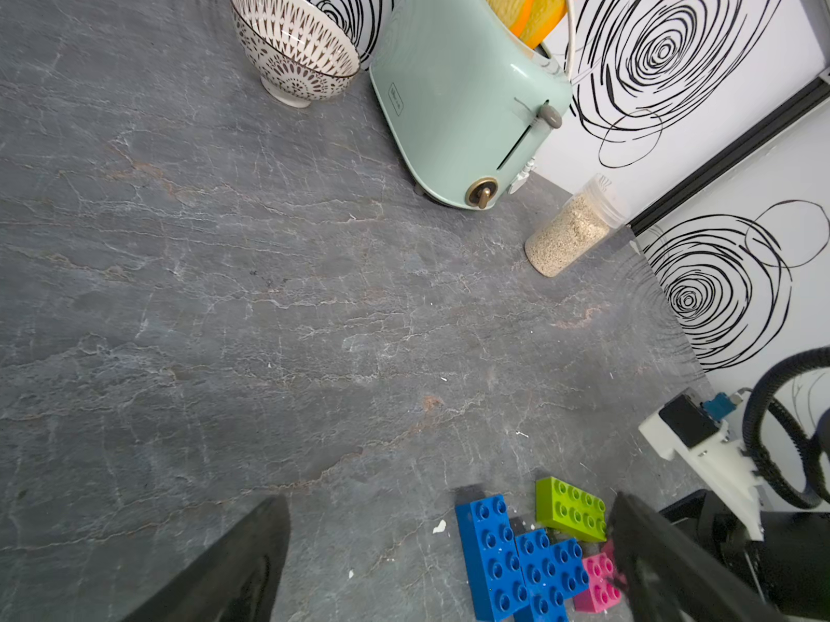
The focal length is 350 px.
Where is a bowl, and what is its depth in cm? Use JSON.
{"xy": [318, 76], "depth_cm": 30.8}
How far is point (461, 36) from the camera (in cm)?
32.3
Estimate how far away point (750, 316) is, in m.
0.660
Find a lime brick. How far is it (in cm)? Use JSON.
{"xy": [570, 510], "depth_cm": 28.6}
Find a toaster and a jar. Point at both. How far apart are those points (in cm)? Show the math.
Toaster: at (473, 96), depth ≈ 32.4 cm
Jar: at (591, 216), depth ≈ 42.3 cm
Difference across the image ≈ 17.0 cm
Depth difference = 42.3 − 32.4 = 9.9 cm
Distance = √(difference across the image² + depth difference²) = √(17.0² + 9.9²) = 19.7 cm
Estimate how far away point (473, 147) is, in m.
0.353
